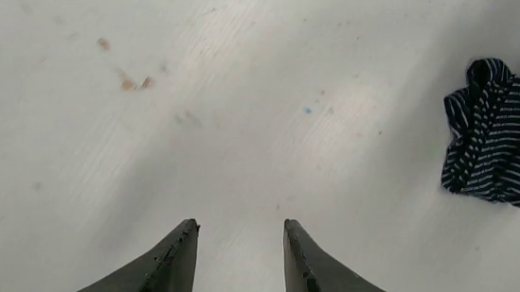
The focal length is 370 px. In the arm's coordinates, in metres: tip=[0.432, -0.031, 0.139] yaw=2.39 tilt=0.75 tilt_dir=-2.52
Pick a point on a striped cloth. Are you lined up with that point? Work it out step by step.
Striped cloth: at (495, 165)
Where the gripper would land if it went straight down: (217, 178)
Offset right in the picture ≈ 0.225 m
Offset up in the picture ≈ 0.007 m
Picture right, in the arm's axes = (cos(yaw), sin(yaw)) = (cos(2.39), sin(2.39)) = (-0.731, 0.683)
Picture up, in the arm's axes = (-sin(yaw), cos(yaw)) = (-0.683, -0.731)
Move = offset right * picture right + offset up * picture up = 0.225 * (-0.731, 0.683) + 0.007 * (-0.683, -0.731) = (-0.169, 0.149) m
New position = tip + move = (0.432, -0.031) + (-0.169, 0.149) = (0.263, 0.118) m
Distance to move = sqrt((-0.169)^2 + 0.149^2) = 0.225 m
Lined up (within 0.02 m)? 0.225 >= 0.02, so no
